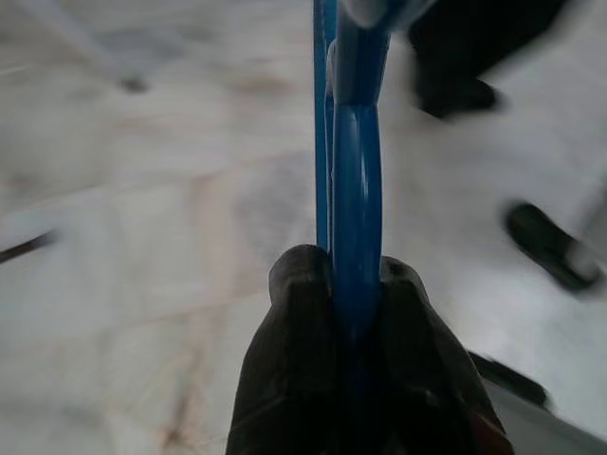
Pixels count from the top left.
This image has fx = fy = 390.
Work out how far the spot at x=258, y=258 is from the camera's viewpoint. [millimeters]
Estimated at 750 millimeters.
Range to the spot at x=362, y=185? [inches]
It's about 2.8 inches away.
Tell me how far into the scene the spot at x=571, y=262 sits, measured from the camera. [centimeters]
The camera is 61.6 centimeters from the spot at x=571, y=262.
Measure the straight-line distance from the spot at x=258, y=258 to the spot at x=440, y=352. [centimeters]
Just about 69.9 centimeters.
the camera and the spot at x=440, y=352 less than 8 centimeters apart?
Yes.
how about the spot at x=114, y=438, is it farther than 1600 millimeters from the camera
No.
